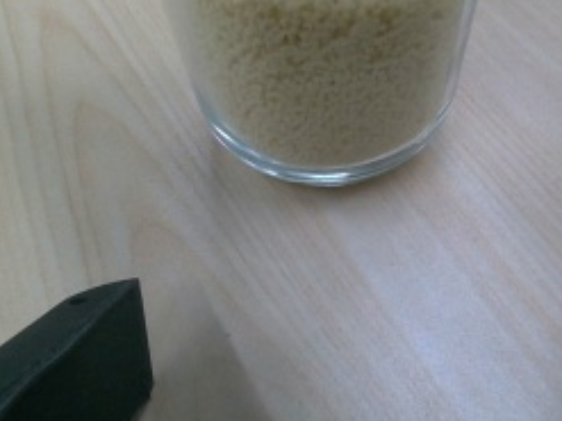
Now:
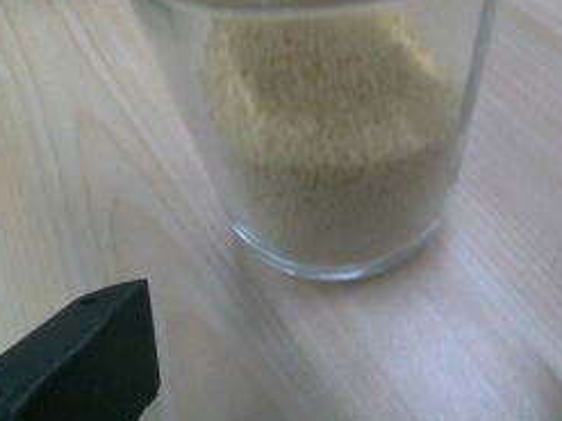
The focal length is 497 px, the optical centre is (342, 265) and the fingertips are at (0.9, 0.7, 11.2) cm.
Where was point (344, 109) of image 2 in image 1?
out of view
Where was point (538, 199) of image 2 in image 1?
[543, 118]
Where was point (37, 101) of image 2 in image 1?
out of view
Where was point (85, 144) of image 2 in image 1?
[49, 43]
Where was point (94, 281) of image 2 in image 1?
[51, 186]
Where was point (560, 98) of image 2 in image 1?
out of view
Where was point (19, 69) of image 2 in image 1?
out of view
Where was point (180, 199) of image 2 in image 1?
[152, 102]
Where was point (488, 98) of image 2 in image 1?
[490, 15]
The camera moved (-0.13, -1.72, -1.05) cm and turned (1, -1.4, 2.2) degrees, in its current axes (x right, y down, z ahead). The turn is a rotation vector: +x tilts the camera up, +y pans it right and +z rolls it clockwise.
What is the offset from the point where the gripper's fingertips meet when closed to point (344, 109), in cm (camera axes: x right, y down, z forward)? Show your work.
Match in image 1: out of view, so can't triangulate
Depth ≈ 8.6 cm
Right of the camera = (x - centre x) · depth / focal length = (344 - 342) · 8.6 / 497 = 0.0 cm
Down from the camera = (y - centre y) · depth / focal length = (109 - 265) · 8.6 / 497 = -2.7 cm
Offset = (right, down, depth) - fingertips = (0.0, -2.7, 8.6) - (0.9, 0.7, 11.2) = (-0.9, -3.4, -2.6) cm
If I closed now, would that point be between the fingertips? no
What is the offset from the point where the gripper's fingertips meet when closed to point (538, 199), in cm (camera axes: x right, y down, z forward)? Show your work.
Match in image 1: (543, 118)
Lens distortion: small
Corrected for the turn = (543, 118) rotated by (-1, 1.4, -2.2) degrees = (551, 118)
Shift in y = 118 - 199 = -81 px
Pixels from centre = 118 - 265 = -147 px
Depth = (focal length · move down - pixels from centre · move ahead) / shift = (497 · (-1.72) - (-147) · (-1.05)) / (-81) = (-854.84 - 154.35) / (-81) = -1009.19 / (-81) = 12.5 cm
Right of the camera = (x - centre x) · depth / focal length = (538 - 342) · 12.5 / 497 = 4.9 cm
Down from the camera = (y - centre y) · depth / focal length = (199 - 265) · 12.5 / 497 = -1.7 cm
Offset = (right, down, depth) - fingertips = (4.9, -1.7, 12.5) - (0.9, 0.7, 11.2) = (4.0, -2.4, 1.3) cm
If I closed now, would that point be between the fingertips? no
